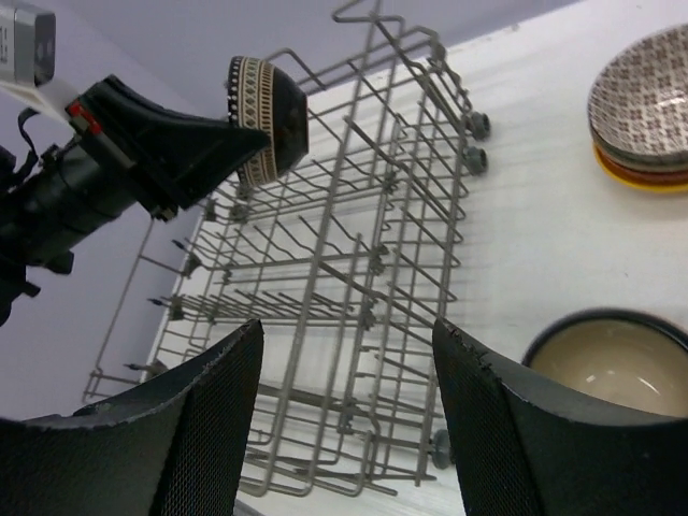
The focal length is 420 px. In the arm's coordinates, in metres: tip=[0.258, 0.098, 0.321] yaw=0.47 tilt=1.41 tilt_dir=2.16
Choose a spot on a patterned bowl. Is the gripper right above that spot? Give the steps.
Patterned bowl: at (639, 94)
Spot straight below the gripper: (568, 417)
Gap right in the image ≈ 0.130 m
Gap up in the image ≈ 0.238 m
Image right, in the arm's axes = (cos(yaw), sin(yaw)) = (cos(0.47), sin(0.47)) = (0.892, 0.453)
Image up, in the arm's axes = (-sin(yaw), cos(yaw)) = (-0.453, 0.892)
Move = gap right · image right + gap up · image up = 0.130 · (0.892, 0.453) + 0.238 · (-0.453, 0.892) = (0.008, 0.271) m
New position = tip + move = (0.258, 0.098) + (0.008, 0.271) = (0.266, 0.369) m
Length of the move = √(0.008² + 0.271²) = 0.271 m
Lined up (within 0.02 m)? 0.271 ≥ 0.02, so no
